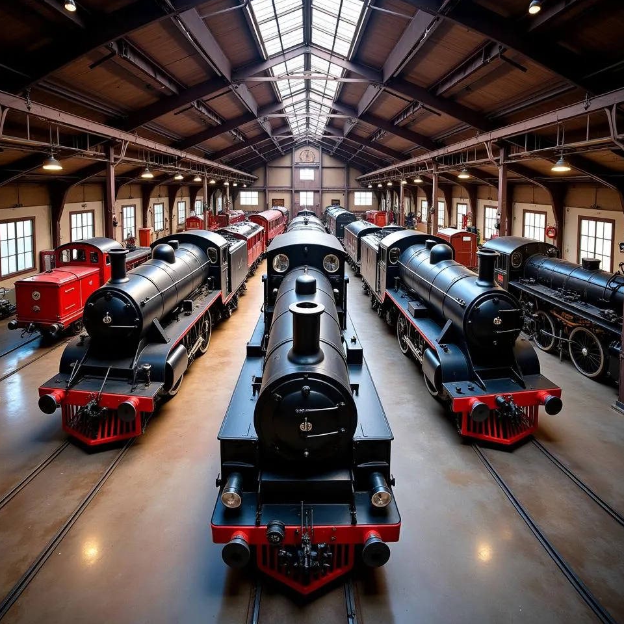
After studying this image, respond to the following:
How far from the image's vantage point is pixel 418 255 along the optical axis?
11.7 metres

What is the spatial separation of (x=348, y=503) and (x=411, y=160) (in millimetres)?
21261

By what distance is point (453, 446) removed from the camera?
7520 millimetres

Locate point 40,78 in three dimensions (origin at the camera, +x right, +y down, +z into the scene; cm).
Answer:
(-521, -449, 911)

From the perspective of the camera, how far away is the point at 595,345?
10.3 m

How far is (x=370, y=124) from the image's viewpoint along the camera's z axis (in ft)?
76.4

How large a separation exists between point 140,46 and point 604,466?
41.1ft

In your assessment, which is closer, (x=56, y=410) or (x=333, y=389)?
(x=333, y=389)

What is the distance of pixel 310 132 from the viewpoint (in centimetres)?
3949

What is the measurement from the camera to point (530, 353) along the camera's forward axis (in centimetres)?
806

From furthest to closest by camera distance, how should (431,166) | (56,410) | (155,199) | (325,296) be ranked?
(155,199) > (431,166) > (56,410) > (325,296)

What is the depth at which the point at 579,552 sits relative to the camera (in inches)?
207

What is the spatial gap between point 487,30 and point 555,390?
6.93 meters

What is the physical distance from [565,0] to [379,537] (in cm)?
865

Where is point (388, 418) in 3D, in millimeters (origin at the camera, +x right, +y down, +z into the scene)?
(1360, 1894, 8525)

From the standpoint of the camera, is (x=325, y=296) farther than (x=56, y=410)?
No

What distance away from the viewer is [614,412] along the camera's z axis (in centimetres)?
876

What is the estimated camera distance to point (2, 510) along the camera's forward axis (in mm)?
5812

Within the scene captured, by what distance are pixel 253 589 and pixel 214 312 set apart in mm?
10337

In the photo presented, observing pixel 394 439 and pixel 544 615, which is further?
pixel 394 439

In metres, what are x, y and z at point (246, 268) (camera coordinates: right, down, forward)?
(-2.60, -1.72, 18.97)

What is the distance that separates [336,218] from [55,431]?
23905 millimetres

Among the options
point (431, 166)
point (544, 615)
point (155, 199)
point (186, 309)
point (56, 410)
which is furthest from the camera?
point (155, 199)
